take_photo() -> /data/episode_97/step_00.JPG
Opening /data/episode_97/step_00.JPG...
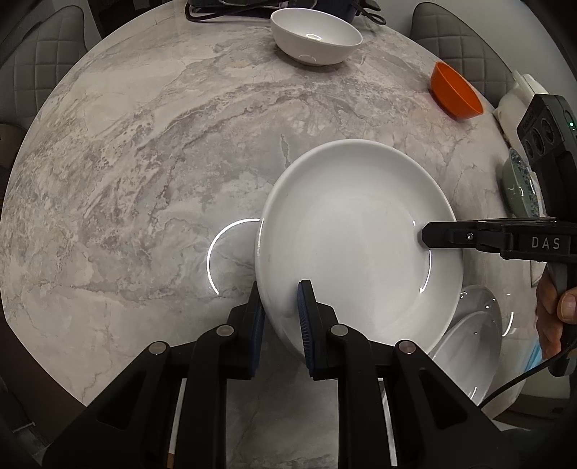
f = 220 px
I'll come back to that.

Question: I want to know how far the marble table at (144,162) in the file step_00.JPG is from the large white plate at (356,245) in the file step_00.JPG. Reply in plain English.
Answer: Roughly 184 mm in a straight line.

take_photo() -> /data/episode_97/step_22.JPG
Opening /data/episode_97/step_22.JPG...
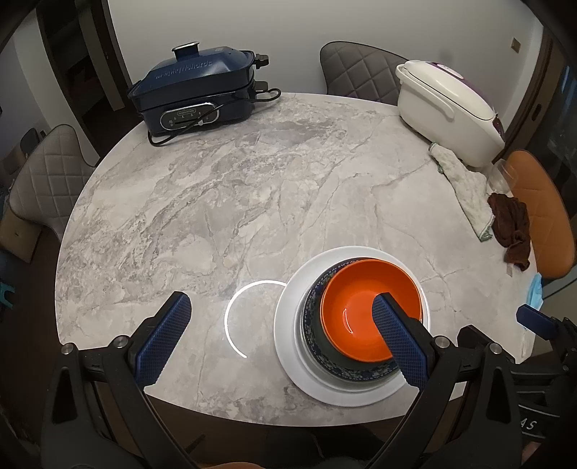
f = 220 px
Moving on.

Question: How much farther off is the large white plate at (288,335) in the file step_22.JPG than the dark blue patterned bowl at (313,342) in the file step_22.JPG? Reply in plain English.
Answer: The large white plate at (288,335) in the file step_22.JPG is farther by 36 mm.

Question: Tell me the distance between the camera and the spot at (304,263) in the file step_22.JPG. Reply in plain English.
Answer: 325 mm or so.

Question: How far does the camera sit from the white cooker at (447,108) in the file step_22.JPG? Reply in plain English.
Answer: About 334 mm from the camera.

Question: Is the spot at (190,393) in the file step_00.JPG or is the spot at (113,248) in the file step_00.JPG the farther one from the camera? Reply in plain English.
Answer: The farther one is the spot at (113,248) in the file step_00.JPG.

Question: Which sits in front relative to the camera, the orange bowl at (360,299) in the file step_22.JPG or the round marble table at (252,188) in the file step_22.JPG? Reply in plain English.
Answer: It looks like the orange bowl is nearer.

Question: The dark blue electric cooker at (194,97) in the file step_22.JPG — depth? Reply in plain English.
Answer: About 417 mm from the camera.

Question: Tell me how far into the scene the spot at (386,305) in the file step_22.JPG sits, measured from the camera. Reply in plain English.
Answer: Maybe 99 mm.

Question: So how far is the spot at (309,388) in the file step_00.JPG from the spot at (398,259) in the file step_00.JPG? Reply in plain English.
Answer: That's roughly 121 mm.

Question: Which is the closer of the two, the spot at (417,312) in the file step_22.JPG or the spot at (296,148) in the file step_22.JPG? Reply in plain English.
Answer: Looks like the spot at (417,312) in the file step_22.JPG.

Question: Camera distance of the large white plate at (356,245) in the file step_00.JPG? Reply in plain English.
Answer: Around 140 mm.

